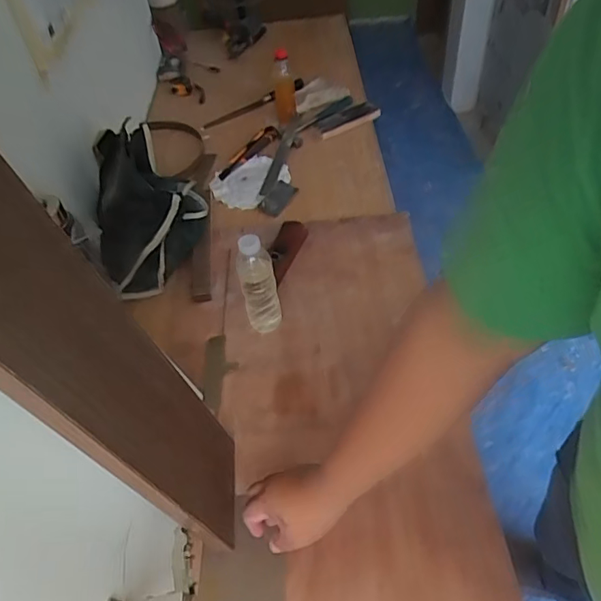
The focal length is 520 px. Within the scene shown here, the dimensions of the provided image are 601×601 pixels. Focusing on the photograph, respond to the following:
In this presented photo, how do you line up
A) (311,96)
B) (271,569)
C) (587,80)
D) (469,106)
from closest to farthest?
(587,80)
(271,569)
(311,96)
(469,106)

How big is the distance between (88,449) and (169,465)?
0.120 meters

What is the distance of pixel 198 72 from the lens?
152.0 cm

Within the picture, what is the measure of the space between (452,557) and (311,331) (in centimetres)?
39.1

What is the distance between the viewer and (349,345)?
85.0 centimetres

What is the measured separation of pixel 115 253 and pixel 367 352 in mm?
557

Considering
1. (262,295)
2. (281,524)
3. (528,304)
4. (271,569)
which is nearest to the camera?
(528,304)

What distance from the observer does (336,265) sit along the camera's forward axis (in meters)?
0.967

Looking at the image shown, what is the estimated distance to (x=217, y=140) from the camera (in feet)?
4.637

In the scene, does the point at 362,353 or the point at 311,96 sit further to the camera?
the point at 311,96

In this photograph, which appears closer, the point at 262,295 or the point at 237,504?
the point at 237,504

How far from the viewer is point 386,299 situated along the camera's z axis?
911 mm

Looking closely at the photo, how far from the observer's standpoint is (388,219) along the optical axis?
3.482 ft

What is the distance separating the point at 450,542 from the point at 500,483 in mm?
767

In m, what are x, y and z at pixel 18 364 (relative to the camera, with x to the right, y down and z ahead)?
(-0.195, 0.044, 0.358)

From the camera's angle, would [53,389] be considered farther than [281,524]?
No

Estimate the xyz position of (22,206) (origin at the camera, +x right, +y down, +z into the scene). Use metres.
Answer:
(-0.216, -0.073, 0.402)

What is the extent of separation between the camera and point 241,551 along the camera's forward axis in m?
0.640

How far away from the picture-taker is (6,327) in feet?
1.174

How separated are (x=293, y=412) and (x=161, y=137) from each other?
0.882 meters

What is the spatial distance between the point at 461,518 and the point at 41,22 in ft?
3.188

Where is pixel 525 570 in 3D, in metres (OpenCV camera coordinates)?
(0.480, 0.576, 1.105)

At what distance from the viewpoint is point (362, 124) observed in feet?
4.245
